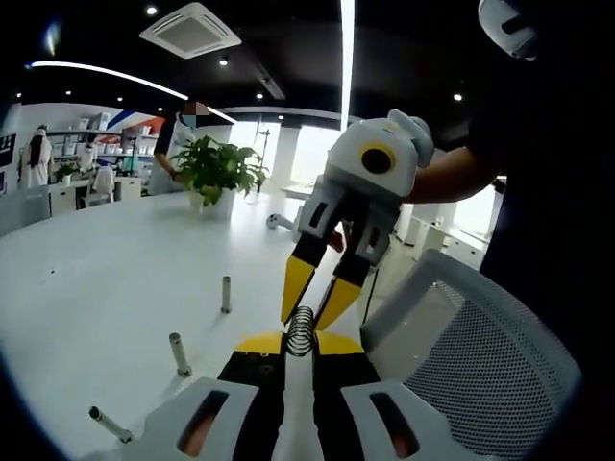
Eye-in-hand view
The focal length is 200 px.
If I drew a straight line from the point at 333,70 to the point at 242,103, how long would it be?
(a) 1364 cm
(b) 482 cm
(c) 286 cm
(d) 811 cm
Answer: (c)
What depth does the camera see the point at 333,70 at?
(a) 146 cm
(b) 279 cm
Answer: (b)
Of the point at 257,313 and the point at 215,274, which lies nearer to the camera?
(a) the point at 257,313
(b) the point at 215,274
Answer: (a)
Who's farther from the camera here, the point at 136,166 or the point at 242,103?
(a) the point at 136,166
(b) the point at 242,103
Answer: (b)
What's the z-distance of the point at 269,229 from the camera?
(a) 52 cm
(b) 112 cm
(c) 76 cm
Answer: (c)
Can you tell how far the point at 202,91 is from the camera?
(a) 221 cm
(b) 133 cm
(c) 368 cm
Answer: (c)
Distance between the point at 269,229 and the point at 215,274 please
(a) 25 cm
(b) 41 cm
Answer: (b)
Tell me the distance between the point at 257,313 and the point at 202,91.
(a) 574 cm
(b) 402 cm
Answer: (a)
